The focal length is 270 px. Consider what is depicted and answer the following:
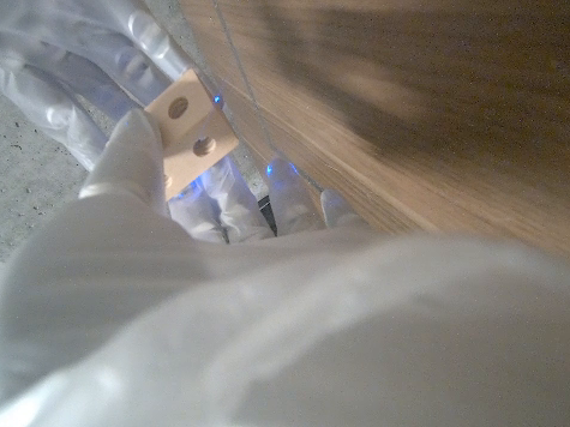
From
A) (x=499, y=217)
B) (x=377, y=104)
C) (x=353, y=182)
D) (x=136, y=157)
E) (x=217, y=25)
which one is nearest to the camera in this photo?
(x=136, y=157)

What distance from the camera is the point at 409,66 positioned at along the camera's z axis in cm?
15.5

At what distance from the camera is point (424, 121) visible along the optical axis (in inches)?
6.59

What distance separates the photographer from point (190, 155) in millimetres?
117

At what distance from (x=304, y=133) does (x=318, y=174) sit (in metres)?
0.06

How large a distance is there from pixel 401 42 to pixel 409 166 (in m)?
0.08

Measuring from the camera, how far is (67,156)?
51.0cm

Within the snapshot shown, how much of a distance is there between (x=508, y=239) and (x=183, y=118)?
184 mm

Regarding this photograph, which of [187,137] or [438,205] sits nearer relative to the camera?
[187,137]

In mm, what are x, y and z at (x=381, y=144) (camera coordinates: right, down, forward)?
(71, -48, 214)

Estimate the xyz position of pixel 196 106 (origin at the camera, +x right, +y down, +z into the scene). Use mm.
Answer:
(-39, -43, 112)

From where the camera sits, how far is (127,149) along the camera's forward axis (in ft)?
0.28

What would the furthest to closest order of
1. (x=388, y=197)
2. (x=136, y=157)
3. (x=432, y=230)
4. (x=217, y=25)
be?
(x=217, y=25)
(x=388, y=197)
(x=432, y=230)
(x=136, y=157)

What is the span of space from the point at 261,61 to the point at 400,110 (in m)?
0.20

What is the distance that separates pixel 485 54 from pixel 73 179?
68.7 centimetres

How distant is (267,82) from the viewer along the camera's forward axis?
33.4 cm

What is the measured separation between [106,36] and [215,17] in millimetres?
245

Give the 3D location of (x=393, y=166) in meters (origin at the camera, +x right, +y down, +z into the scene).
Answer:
(0.080, -0.033, 0.216)

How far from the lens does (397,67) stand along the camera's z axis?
0.528ft

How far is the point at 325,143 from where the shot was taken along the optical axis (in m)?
0.29

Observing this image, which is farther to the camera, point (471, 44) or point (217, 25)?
point (217, 25)

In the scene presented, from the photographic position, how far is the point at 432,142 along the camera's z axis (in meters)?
0.17

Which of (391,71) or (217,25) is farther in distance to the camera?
(217,25)
